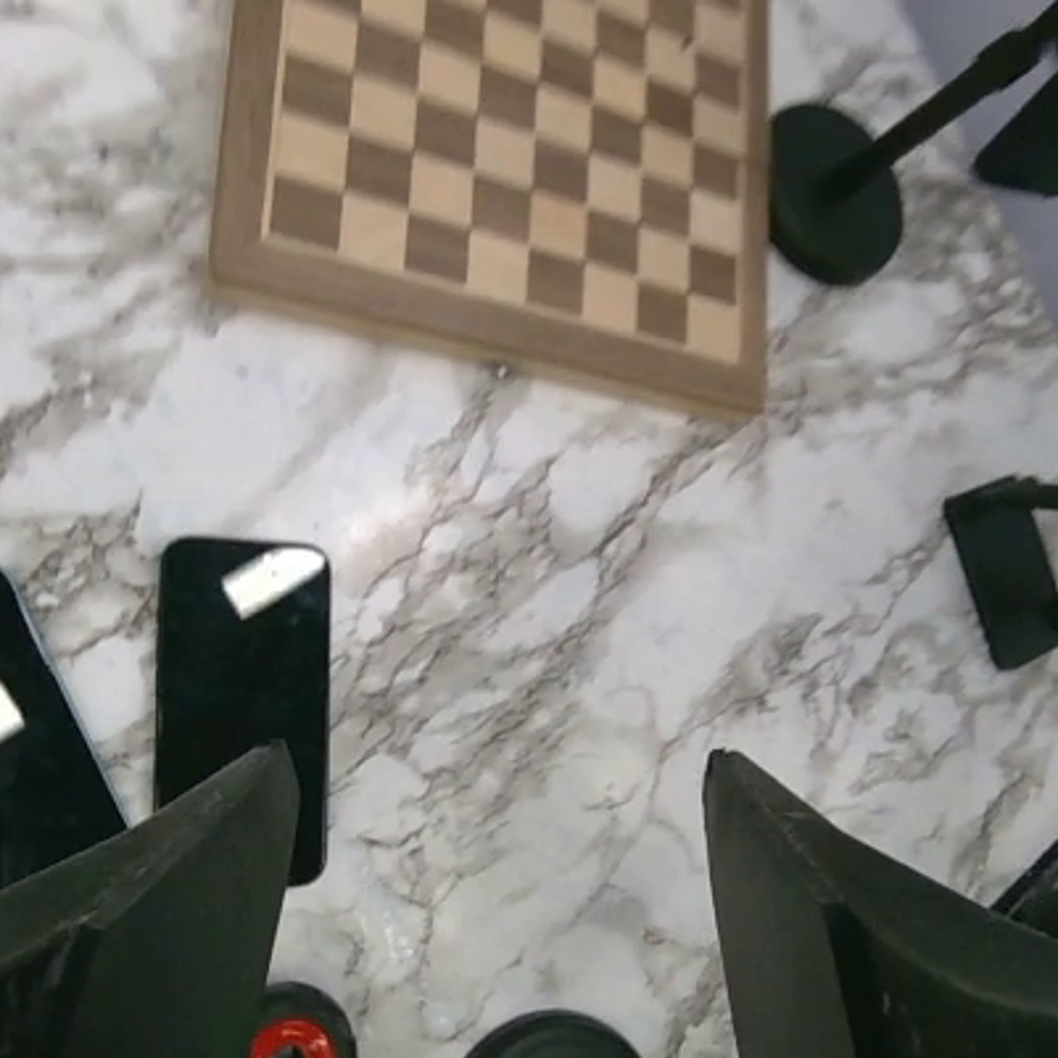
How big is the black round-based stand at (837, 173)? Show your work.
Real size ≈ 10.4 cm
Edge pixels: (837, 112), (837, 283)
Size in the image = 283 - 112 = 171 px
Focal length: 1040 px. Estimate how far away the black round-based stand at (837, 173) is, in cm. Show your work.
Depth = focal length * real size / size in the image = 1040 * 10.4 / 171 = 63.3 cm
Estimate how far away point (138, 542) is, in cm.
43.0
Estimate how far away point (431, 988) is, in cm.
46.2
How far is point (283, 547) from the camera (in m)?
0.449
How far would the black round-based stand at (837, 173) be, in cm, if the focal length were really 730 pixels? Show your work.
Depth = focal length * real size / size in the image = 730 * 10.4 / 171 = 44.4 cm
